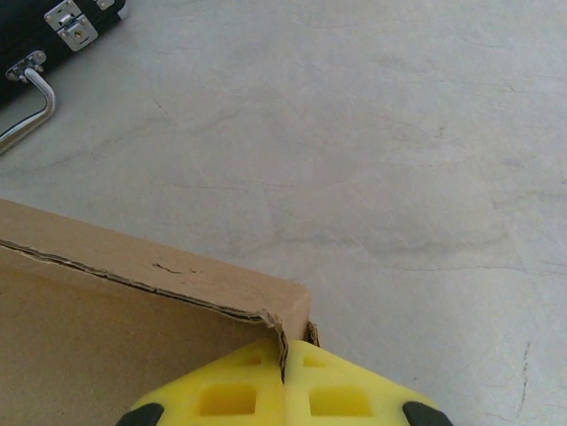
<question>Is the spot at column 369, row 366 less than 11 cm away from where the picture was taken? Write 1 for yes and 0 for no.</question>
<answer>0</answer>
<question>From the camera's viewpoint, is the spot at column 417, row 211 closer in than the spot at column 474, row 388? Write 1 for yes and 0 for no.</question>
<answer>0</answer>
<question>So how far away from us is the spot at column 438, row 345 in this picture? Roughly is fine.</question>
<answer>24 cm</answer>
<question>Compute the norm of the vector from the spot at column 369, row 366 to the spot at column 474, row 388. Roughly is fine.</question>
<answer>6 cm</answer>
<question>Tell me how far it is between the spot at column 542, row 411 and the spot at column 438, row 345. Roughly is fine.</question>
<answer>7 cm</answer>
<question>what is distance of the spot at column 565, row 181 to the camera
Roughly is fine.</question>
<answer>26 cm</answer>
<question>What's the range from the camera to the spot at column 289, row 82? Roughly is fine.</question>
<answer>31 cm</answer>
